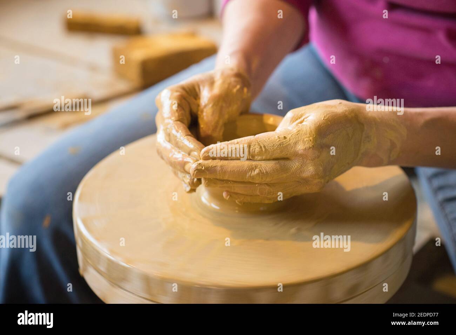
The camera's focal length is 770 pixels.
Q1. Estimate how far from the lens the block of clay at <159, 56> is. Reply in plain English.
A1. Somewhere near 1030 mm.

